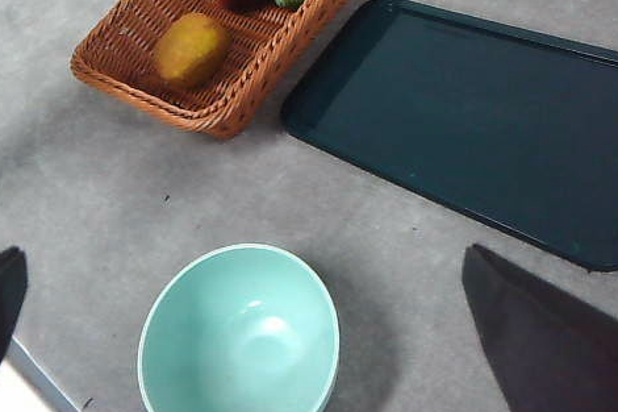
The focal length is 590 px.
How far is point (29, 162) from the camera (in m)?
0.562
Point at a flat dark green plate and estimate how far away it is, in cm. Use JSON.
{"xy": [471, 125], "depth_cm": 42.9}
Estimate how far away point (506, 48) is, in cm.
46.0
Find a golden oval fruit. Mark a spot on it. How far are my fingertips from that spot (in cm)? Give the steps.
Where the fingertips would meet: at (249, 264), depth ≈ 12.3 cm
Golden oval fruit: at (192, 48), depth ≈ 50.4 cm
Ahead = object depth - fingertip depth = 50.4 - 12.3 = 38.1 cm
Right of the fingertips ≈ -4.5 cm
Down from the fingertips ≈ -9.3 cm
Total distance = √(ahead² + right² + down²) = √(38.1² + (-4.5)² + (-9.3)²) = 39.5 cm
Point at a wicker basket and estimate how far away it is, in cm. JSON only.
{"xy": [143, 78], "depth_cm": 56.9}
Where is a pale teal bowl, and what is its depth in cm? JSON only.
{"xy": [237, 342], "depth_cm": 38.7}
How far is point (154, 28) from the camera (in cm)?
58.1
